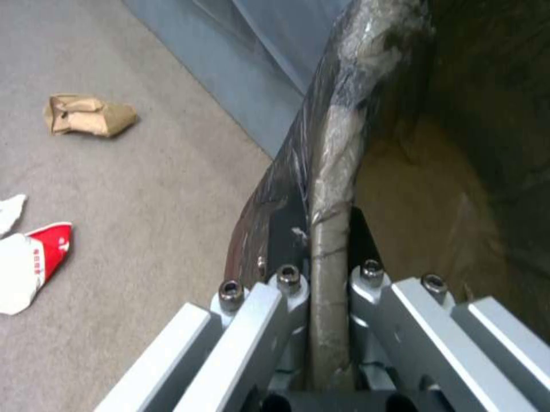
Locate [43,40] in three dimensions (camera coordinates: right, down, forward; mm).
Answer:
(-744, -410, 898)

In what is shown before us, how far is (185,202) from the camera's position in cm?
56.3

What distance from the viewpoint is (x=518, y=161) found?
16.4cm

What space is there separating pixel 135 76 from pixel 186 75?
146mm

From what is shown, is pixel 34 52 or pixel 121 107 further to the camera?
pixel 34 52

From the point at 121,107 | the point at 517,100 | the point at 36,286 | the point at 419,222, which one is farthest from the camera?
the point at 121,107

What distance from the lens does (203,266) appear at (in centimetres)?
48.8

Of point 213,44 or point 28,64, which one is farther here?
point 28,64

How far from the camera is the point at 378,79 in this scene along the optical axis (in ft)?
0.326

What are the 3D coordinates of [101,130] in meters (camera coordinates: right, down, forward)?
(-0.390, -0.133, 0.628)

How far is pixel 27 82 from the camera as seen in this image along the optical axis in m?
0.766

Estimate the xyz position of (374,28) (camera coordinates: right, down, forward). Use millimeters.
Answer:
(36, -48, 99)

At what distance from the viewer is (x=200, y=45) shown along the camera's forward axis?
692mm

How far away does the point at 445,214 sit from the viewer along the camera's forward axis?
0.192 metres

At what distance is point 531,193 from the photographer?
0.166 meters

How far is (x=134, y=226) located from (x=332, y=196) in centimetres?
52.2

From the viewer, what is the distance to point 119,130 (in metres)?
0.657

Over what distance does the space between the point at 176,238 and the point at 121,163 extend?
0.716 ft

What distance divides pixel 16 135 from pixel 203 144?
0.433 m

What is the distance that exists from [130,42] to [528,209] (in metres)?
1.058

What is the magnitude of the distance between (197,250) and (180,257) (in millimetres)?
31

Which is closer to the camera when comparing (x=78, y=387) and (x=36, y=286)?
(x=78, y=387)

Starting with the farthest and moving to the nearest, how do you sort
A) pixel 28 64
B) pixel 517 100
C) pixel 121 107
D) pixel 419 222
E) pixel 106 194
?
pixel 28 64, pixel 121 107, pixel 106 194, pixel 419 222, pixel 517 100
